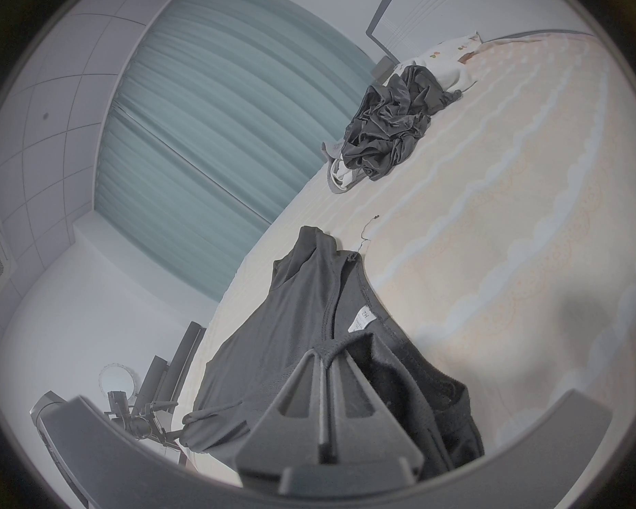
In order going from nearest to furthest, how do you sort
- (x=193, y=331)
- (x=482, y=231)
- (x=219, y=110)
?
(x=482, y=231) < (x=219, y=110) < (x=193, y=331)

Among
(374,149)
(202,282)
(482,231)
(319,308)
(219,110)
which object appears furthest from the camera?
(202,282)

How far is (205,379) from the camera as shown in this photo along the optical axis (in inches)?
16.30

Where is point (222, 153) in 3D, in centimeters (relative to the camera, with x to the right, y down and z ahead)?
(-86.5, -91.1, 136.5)

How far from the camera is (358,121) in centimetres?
31.7

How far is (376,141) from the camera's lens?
0.278 meters

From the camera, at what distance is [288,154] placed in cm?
139.7

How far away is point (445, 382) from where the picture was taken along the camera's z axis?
0.069 metres

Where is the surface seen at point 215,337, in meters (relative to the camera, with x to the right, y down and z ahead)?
(-0.436, 0.349, 0.647)

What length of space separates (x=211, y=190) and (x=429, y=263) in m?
1.923

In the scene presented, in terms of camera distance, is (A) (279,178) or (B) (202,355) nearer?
(B) (202,355)

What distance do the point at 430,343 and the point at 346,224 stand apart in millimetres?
232

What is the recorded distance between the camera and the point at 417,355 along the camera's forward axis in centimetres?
9.6

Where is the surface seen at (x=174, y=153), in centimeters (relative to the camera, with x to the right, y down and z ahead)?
(-139.9, -98.2, 129.7)

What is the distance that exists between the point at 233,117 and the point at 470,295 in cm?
182.6

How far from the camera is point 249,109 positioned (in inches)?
46.33

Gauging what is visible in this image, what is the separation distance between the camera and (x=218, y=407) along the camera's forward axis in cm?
25.4

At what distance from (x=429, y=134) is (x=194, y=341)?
2712 mm

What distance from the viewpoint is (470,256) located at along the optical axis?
105mm

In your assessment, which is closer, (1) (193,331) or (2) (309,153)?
(2) (309,153)

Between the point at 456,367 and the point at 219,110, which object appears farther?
the point at 219,110

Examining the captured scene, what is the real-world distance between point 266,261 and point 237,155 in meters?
1.276

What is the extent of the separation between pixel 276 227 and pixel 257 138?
0.908 m
